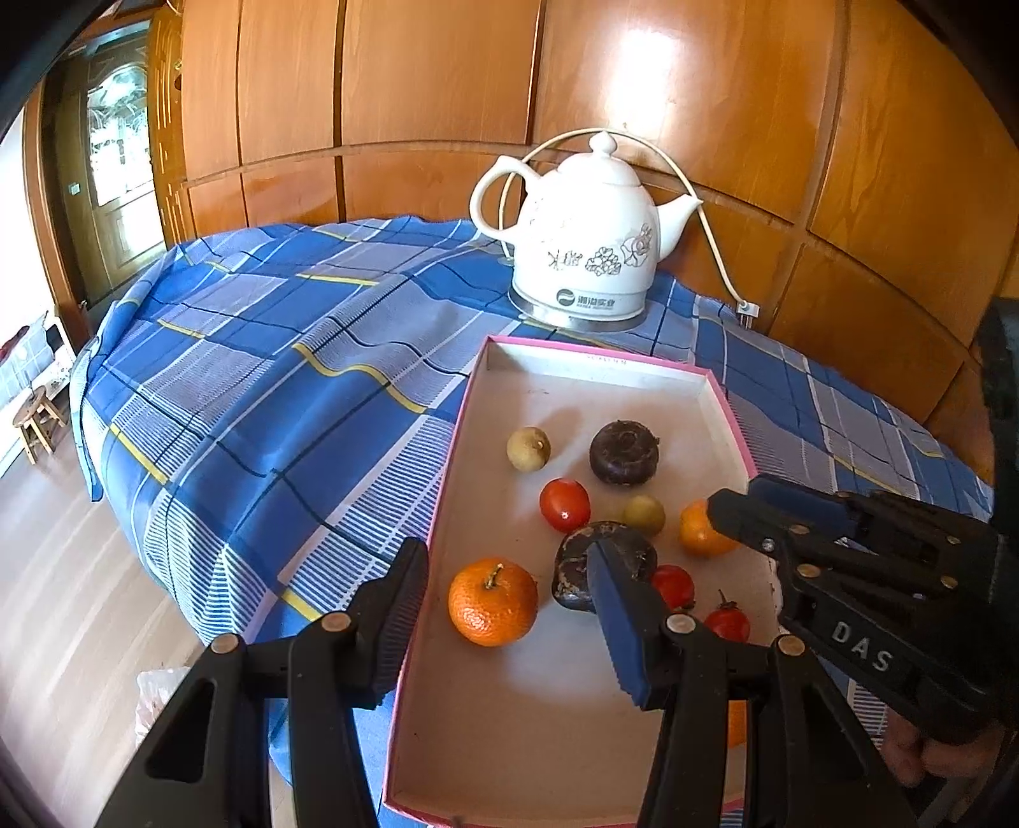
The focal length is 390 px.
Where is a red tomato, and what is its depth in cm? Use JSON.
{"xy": [564, 501], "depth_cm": 20.0}
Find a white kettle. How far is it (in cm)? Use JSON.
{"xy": [589, 237], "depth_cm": 30.8}
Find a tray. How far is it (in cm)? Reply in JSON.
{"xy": [525, 734], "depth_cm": 13.6}
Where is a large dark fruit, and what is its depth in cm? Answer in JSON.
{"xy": [624, 449], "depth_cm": 22.6}
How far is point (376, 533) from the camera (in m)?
0.202
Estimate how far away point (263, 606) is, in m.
0.160
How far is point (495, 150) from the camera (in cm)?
46.1
